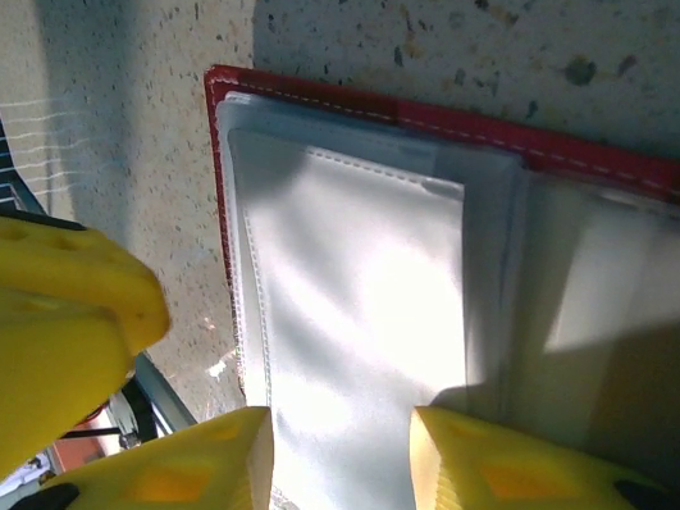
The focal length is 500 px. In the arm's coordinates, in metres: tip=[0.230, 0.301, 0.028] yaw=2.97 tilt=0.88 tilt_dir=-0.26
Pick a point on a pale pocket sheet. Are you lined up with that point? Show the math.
Pale pocket sheet: pixel (359, 291)
Spot straight below the gripper: (386, 404)
Offset right in the picture ≈ -0.006 m
Offset up in the picture ≈ 0.023 m
Picture right, in the arm's axes = (cos(yaw), sin(yaw)) = (cos(2.97), sin(2.97)) = (-0.985, 0.171)
Picture up, in the arm's axes = (-sin(yaw), cos(yaw)) = (-0.171, -0.985)
Move = offset right × picture right + offset up × picture up = -0.006 × (-0.985, 0.171) + 0.023 × (-0.171, -0.985) = (0.002, -0.024) m
Goal = tip + move = (0.230, 0.301) + (0.002, -0.024) = (0.232, 0.277) m
Length of the move = √(0.002² + (-0.024)²) = 0.024 m
Lined up (within 0.02 m)? 0.024 ≥ 0.02, so no
